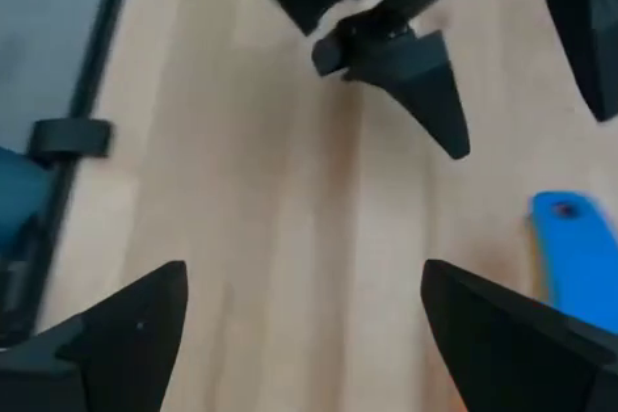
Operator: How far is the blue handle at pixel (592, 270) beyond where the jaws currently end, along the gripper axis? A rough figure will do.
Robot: about 5 centimeters
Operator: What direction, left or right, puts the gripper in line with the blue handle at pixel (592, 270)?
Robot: right
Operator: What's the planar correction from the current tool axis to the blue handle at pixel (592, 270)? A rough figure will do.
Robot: 12 centimeters right, 3 centimeters down
